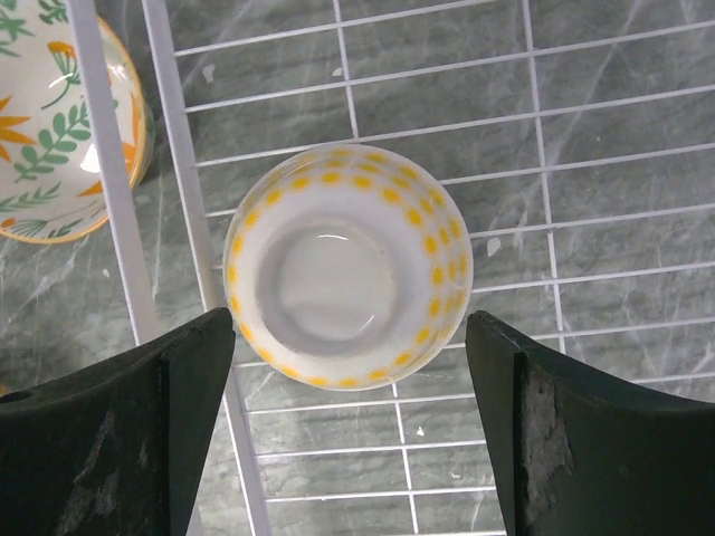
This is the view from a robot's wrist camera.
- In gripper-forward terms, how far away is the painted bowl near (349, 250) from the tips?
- Looks like 0.025 m.
